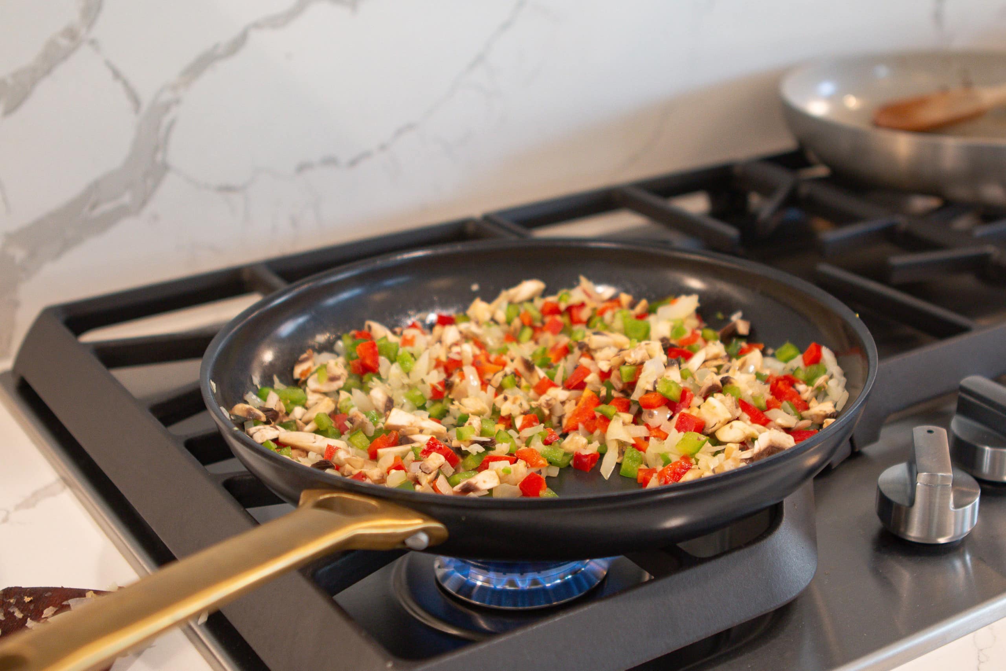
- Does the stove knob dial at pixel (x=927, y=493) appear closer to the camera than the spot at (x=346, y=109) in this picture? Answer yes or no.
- yes
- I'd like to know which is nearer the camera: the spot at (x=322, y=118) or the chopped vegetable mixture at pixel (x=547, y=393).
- the chopped vegetable mixture at pixel (x=547, y=393)
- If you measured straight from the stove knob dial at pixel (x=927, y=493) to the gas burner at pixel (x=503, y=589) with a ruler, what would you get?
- approx. 18.2 centimeters
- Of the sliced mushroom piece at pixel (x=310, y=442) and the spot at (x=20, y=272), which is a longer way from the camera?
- the spot at (x=20, y=272)
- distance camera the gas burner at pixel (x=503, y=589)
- approx. 59.9 centimeters
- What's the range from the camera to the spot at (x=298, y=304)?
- approx. 71.7 centimeters
